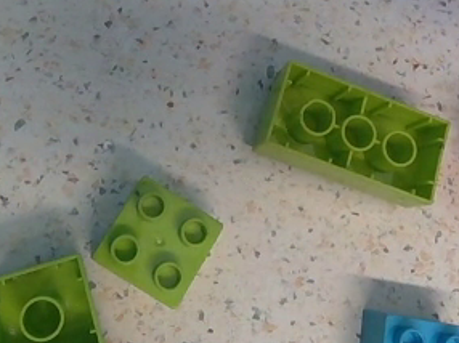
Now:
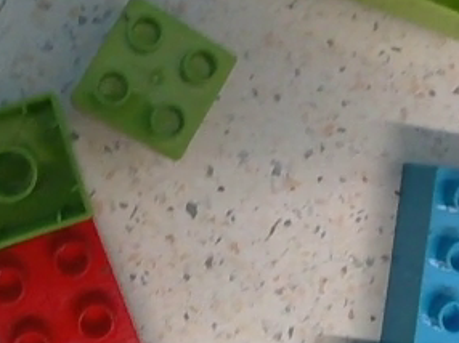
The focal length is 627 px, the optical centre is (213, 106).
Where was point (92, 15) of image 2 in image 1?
[110, 187]
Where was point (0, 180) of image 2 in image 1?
[34, 323]
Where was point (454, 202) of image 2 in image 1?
out of view
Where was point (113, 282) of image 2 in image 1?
out of view
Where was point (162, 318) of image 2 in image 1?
out of view
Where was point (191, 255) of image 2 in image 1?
out of view
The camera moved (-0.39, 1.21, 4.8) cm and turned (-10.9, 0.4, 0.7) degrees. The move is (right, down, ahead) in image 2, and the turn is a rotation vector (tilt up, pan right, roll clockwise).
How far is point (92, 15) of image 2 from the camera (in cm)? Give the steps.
In image 1: (110, 187)
Lens distortion: small
With the camera's turn undone = (110, 187) rotated by (10.9, -0.4, -0.7) degrees = (106, 69)
Parallax in y = 69 - 15 = 54 px
Pixels from centre = 69 - 106 = -37 px
Depth = (focal length × move down - pixels from centre × move ahead) / parallax = (627 × 1.21 - (-37) × 4.8) / 54 = (758.67 - (-177.6)) / 54 = 936.27 / 54 = 17.3 cm
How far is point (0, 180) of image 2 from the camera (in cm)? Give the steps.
In image 1: (34, 323)
Lens distortion: small
With the camera's turn undone = (34, 323) rotated by (10.9, -0.4, -0.7) degrees = (39, 199)
Parallax in x = 39 - 0 = 39 px
Pixels from centre = 39 - 213 = -174 px
Depth = (focal length × move right - pixels from centre × move ahead) / parallax = (627 × (-0.39) - (-174) × 4.8) / 39 = (-244.53 - (-835.2)) / 39 = 590.67 / 39 = 15.1 cm
